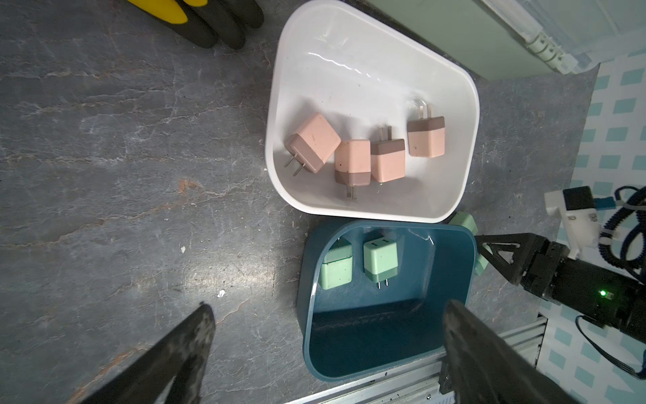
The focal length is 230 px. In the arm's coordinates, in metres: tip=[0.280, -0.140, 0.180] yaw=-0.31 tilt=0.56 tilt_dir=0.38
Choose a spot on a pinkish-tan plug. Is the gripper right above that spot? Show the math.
Pinkish-tan plug: at (315, 140)
Where the gripper would land: (258, 228)
Gap right in the image ≈ 0.054 m
Gap up in the image ≈ 0.086 m
Image right, in the arm's axes = (cos(yaw), sin(yaw)) = (cos(-0.31), sin(-0.31)) = (0.952, -0.305)
Image up, in the arm's axes = (-sin(yaw), cos(yaw)) = (0.305, 0.952)
Move = gap right × image right + gap up × image up = 0.054 × (0.952, -0.305) + 0.086 × (0.305, 0.952) = (0.078, 0.065) m
Goal = tip + move = (0.280, -0.140) + (0.078, 0.065) = (0.358, -0.075) m
Distance to move = √(0.078² + 0.065²) = 0.102 m
Lined up (within 0.02 m)? 0.102 ≥ 0.02, so no
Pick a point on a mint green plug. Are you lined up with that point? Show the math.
Mint green plug: at (380, 261)
Where the gripper would land: (258, 228)
Gap right in the image ≈ 0.146 m
Gap up in the image ≈ -0.053 m
Image right, in the arm's axes = (cos(yaw), sin(yaw)) = (cos(-0.31), sin(-0.31)) = (0.952, -0.305)
Image up, in the arm's axes = (-sin(yaw), cos(yaw)) = (0.305, 0.952)
Move = gap right × image right + gap up × image up = 0.146 × (0.952, -0.305) + (-0.053) × (0.305, 0.952) = (0.123, -0.095) m
Goal = tip + move = (0.280, -0.140) + (0.123, -0.095) = (0.403, -0.235) m
Distance to move = √(0.123² + (-0.095)²) = 0.155 m
Lined up (within 0.02 m)? 0.155 ≥ 0.02, so no
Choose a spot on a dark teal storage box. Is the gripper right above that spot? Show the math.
Dark teal storage box: at (368, 329)
Where the gripper would land: (258, 228)
Gap right in the image ≈ 0.138 m
Gap up in the image ≈ -0.146 m
Image right, in the arm's axes = (cos(yaw), sin(yaw)) = (cos(-0.31), sin(-0.31)) = (0.952, -0.305)
Image up, in the arm's axes = (-sin(yaw), cos(yaw)) = (0.305, 0.952)
Move = gap right × image right + gap up × image up = 0.138 × (0.952, -0.305) + (-0.146) × (0.305, 0.952) = (0.087, -0.181) m
Goal = tip + move = (0.280, -0.140) + (0.087, -0.181) = (0.367, -0.321) m
Distance to move = √(0.087² + (-0.181)²) = 0.201 m
Lined up (within 0.02 m)? 0.201 ≥ 0.02, so no
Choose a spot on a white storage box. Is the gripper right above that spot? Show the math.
White storage box: at (353, 72)
Where the gripper would land: (258, 228)
Gap right in the image ≈ 0.111 m
Gap up in the image ≈ 0.163 m
Image right, in the arm's axes = (cos(yaw), sin(yaw)) = (cos(-0.31), sin(-0.31)) = (0.952, -0.305)
Image up, in the arm's axes = (-sin(yaw), cos(yaw)) = (0.305, 0.952)
Move = gap right × image right + gap up × image up = 0.111 × (0.952, -0.305) + 0.163 × (0.305, 0.952) = (0.155, 0.121) m
Goal = tip + move = (0.280, -0.140) + (0.155, 0.121) = (0.435, -0.019) m
Distance to move = √(0.155² + 0.121²) = 0.197 m
Lined up (within 0.02 m)? 0.197 ≥ 0.02, so no
